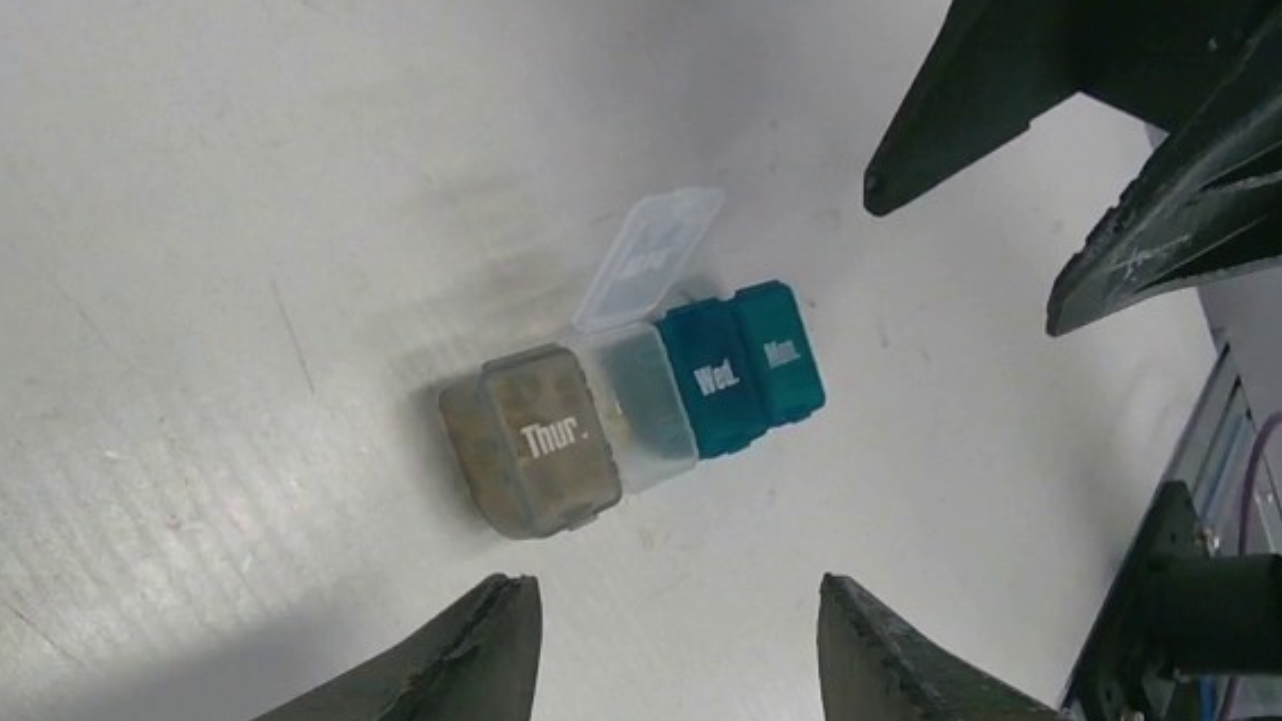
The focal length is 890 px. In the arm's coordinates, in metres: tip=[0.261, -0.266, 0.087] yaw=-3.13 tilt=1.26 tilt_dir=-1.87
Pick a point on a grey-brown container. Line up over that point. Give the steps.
Grey-brown container: at (532, 441)
Going straight down, the gripper lands at: (463, 624)
Error right in the image ≈ -0.001 m
Error up in the image ≈ 0.037 m
Image right, in the arm's axes = (cos(yaw), sin(yaw)) = (cos(-3.13), sin(-3.13)) = (-1.000, -0.012)
Image up, in the arm's axes = (-sin(yaw), cos(yaw)) = (0.012, -1.000)
Move = error right × image right + error up × image up = -0.001 × (-1.000, -0.012) + 0.037 × (0.012, -1.000) = (0.001, -0.037) m
Goal = tip + move = (0.261, -0.266) + (0.001, -0.037) = (0.262, -0.303) m
Distance to move = √(0.001² + (-0.037)²) = 0.037 m
Lined up before moving (within 0.02 m)? 0.037 ≥ 0.02, so no
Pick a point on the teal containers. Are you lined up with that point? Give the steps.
Teal containers: at (740, 369)
Going straight down, the gripper lands at: (463, 624)
Error right in the image ≈ 0.064 m
Error up in the image ≈ 0.071 m
Image right, in the arm's axes = (cos(yaw), sin(yaw)) = (cos(-3.13), sin(-3.13)) = (-1.000, -0.012)
Image up, in the arm's axes = (-sin(yaw), cos(yaw)) = (0.012, -1.000)
Move = error right × image right + error up × image up = 0.064 × (-1.000, -0.012) + 0.071 × (0.012, -1.000) = (-0.063, -0.072) m
Goal = tip + move = (0.261, -0.266) + (-0.063, -0.072) = (0.198, -0.338) m
Distance to move = √((-0.063)² + (-0.072)²) = 0.096 m
Lined up (within 0.02 m)? 0.096 ≥ 0.02, so no
